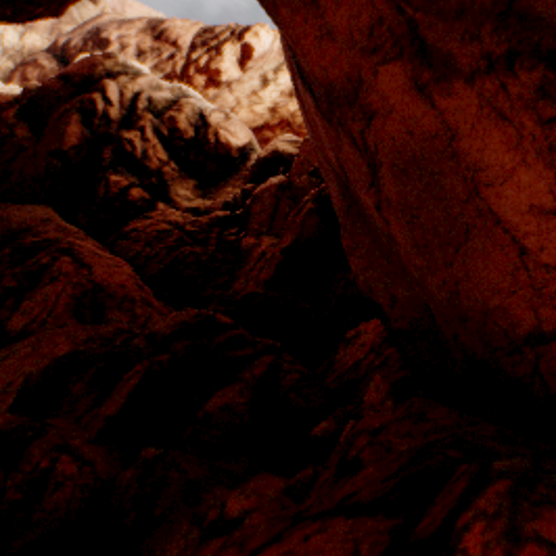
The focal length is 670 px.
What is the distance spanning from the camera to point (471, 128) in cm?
737

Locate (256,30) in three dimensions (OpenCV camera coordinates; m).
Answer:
(-1.03, -15.38, 42.11)

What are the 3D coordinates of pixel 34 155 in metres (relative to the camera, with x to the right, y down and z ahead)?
(-11.40, -6.09, 35.99)

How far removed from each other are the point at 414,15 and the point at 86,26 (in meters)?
45.5

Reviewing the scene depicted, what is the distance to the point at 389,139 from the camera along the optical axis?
8.71 metres

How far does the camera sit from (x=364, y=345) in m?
20.8

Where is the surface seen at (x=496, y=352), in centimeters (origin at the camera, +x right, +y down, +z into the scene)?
(314, 106, 916)

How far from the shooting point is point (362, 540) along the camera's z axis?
6.09 meters

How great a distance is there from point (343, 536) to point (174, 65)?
134 ft

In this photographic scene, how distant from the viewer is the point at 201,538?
44.1 ft

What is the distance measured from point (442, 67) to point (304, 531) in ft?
16.8

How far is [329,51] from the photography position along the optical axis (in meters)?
8.36

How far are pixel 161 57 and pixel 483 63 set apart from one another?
4043 cm

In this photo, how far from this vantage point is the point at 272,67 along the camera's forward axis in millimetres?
44657

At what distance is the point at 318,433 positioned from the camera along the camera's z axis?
50.1 ft

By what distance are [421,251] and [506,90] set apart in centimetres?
334

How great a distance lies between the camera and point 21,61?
157 feet
